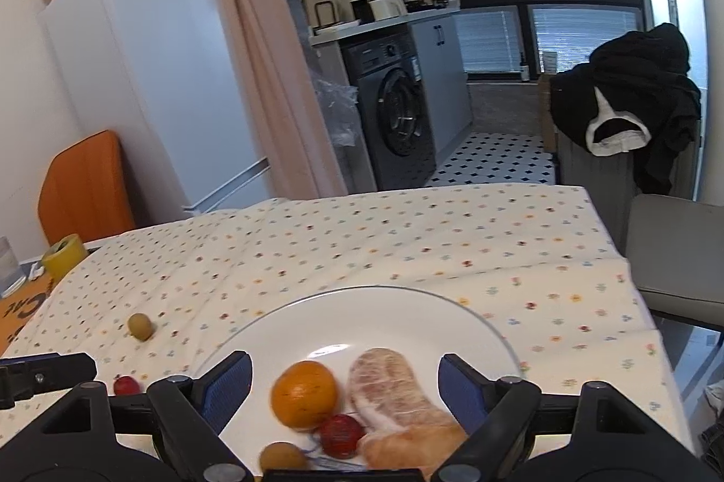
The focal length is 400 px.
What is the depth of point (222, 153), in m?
1.109
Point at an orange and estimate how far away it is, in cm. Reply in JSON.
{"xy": [302, 394], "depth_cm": 21.9}
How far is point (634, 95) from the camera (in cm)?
71.6
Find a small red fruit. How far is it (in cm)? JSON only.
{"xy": [342, 436], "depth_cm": 20.3}
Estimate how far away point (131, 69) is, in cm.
82.9
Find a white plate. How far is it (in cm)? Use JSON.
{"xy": [386, 306], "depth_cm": 26.8}
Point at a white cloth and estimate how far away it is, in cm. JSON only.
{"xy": [386, 241], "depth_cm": 39.2}
